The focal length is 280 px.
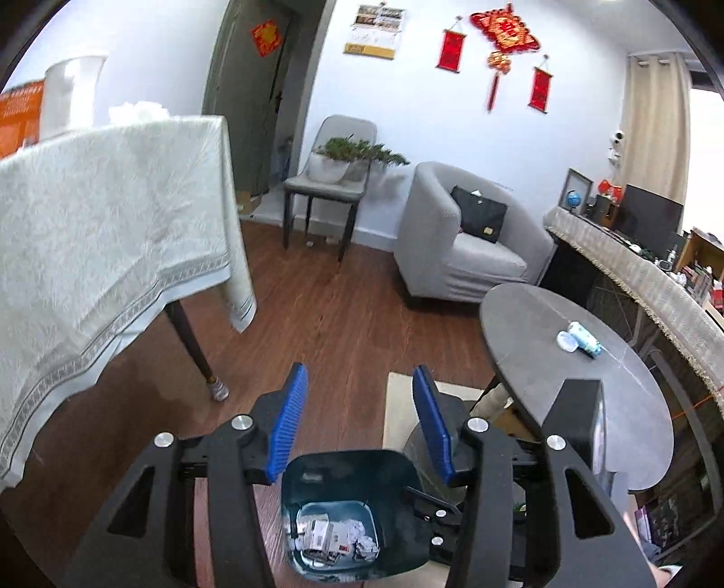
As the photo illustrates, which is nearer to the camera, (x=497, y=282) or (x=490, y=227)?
(x=497, y=282)

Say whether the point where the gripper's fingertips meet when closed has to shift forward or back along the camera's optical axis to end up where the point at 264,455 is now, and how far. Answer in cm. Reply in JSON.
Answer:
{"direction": "back", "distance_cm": 6.3}

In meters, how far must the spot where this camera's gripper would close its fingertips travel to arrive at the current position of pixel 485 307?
0.329

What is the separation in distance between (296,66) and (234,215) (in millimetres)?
2643

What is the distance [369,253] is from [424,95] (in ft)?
3.573

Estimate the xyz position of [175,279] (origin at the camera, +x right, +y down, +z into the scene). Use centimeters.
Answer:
(-28.8, -3.1, 36.6)

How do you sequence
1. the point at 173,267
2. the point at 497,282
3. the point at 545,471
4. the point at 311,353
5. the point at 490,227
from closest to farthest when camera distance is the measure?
the point at 545,471 → the point at 173,267 → the point at 311,353 → the point at 497,282 → the point at 490,227

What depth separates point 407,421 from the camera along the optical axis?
0.790 meters

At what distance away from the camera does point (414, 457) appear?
558mm

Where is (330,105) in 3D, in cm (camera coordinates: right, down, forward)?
(-18.5, -121.4, 142.3)

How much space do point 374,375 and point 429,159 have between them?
4.337 feet

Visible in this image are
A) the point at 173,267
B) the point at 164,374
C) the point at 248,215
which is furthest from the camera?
the point at 248,215

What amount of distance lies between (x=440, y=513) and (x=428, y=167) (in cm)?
143.5

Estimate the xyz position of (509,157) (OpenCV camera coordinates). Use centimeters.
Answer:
(95.3, -90.2, 141.3)

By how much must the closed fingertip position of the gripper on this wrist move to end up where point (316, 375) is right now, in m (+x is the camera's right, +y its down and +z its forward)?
(-0.140, 0.213, 0.753)

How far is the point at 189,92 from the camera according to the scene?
1250 mm

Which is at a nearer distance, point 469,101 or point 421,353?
point 421,353

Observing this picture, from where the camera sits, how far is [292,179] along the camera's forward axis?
1324 mm

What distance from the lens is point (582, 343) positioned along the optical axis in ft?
1.138

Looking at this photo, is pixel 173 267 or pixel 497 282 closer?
pixel 173 267

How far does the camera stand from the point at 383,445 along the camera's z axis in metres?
0.708

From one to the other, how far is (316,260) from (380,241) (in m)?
0.514

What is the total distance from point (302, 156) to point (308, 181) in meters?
0.423

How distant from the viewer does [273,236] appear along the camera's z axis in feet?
5.639

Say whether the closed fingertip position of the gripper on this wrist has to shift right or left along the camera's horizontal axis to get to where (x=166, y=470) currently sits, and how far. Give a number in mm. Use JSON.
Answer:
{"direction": "left", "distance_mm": 53}

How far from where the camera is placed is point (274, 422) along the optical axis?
8.0 centimetres

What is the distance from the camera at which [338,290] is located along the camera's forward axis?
133.3 cm
